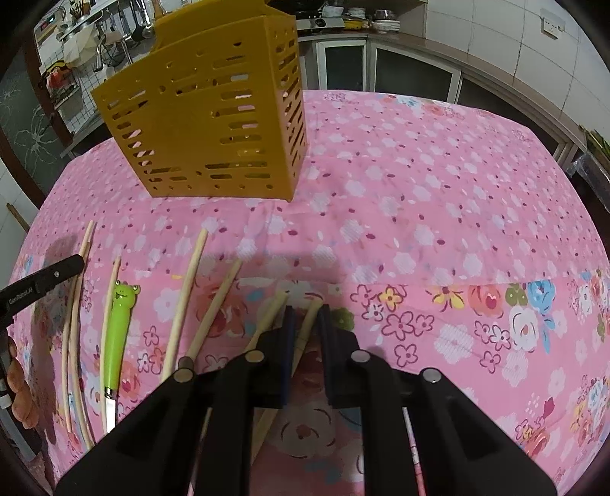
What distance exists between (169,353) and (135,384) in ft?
0.13

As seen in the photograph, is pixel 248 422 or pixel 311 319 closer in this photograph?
pixel 248 422

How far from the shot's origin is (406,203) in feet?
0.53

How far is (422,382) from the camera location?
0.184ft

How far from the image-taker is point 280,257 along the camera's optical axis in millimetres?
148

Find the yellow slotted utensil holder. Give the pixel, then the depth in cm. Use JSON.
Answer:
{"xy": [206, 115], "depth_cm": 11.8}

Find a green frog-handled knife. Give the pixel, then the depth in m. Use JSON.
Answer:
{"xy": [118, 332], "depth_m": 0.118}

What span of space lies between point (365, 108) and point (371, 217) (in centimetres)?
17.7

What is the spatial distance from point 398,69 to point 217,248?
1.21 metres

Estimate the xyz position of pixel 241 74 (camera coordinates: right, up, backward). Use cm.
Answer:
(-3.4, 9.3, -9.6)

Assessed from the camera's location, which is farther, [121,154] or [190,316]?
[121,154]

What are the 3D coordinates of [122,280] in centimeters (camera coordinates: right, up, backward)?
(-14.9, -2.4, -14.7)

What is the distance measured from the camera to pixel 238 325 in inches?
4.99

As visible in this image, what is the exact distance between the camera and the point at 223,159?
149mm

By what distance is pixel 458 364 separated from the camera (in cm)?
10.2

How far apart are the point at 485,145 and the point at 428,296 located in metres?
0.23

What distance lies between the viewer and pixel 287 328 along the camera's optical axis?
0.309ft

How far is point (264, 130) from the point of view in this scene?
12.7 cm

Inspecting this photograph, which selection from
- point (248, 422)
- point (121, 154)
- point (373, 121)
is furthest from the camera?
point (121, 154)
